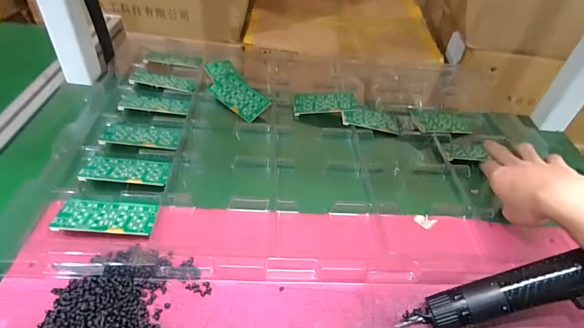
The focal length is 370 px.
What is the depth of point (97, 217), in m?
0.377
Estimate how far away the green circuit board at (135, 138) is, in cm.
47.6
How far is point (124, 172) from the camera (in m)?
0.428
